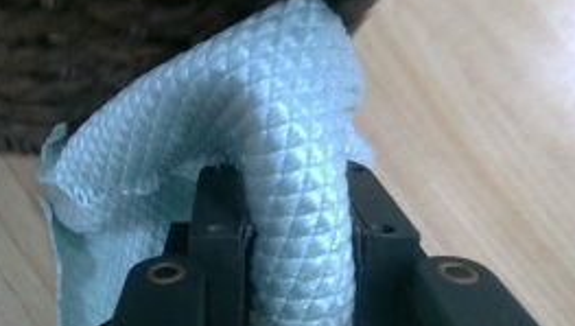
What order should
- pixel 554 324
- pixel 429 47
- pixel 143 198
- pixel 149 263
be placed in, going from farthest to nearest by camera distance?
pixel 429 47 → pixel 554 324 → pixel 143 198 → pixel 149 263

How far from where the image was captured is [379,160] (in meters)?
0.147

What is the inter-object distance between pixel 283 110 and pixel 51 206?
7.8 cm

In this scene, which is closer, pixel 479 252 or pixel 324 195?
pixel 324 195

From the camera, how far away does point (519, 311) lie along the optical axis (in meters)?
0.064

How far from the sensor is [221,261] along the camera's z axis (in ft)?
0.235

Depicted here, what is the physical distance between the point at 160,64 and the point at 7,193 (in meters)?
0.077

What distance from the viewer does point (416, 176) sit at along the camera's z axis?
0.148 metres

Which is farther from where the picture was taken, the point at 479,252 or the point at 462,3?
the point at 462,3

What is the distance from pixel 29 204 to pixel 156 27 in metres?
0.073

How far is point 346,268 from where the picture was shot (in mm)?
76

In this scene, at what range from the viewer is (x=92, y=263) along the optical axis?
10.3 centimetres

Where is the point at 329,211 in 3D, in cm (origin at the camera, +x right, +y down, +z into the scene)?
(0.6, 0.7, 7.4)

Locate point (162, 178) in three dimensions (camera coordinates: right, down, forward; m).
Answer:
(-0.025, 0.003, 0.094)

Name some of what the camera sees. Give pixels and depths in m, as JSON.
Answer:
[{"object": "basket", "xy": [49, 5], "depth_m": 0.072}]

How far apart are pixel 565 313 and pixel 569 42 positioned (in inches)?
3.69

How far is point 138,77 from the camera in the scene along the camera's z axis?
0.078 m

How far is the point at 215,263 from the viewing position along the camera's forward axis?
72mm
